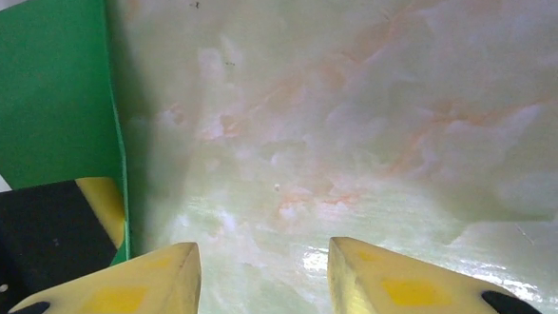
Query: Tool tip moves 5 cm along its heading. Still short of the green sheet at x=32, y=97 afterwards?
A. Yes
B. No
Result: A. Yes
